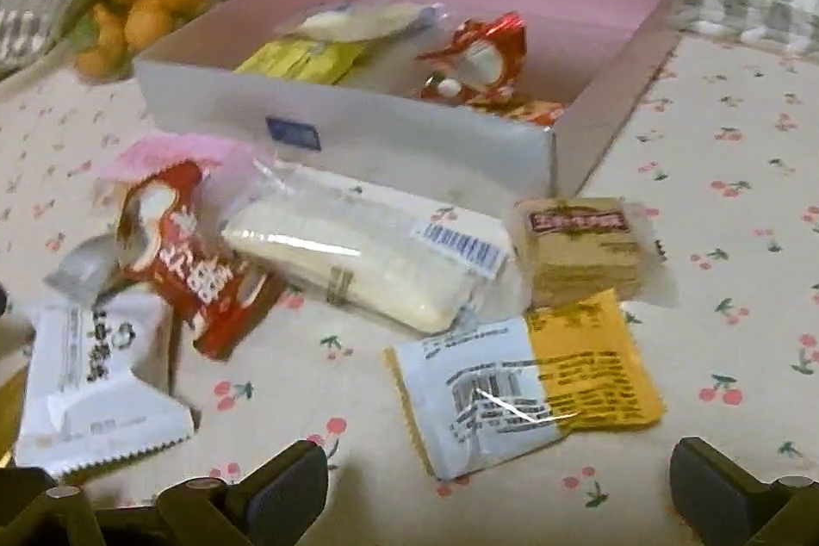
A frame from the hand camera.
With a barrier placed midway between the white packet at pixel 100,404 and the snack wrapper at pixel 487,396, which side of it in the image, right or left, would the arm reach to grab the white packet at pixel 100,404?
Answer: left
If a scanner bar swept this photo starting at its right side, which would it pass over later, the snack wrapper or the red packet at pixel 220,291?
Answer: the red packet
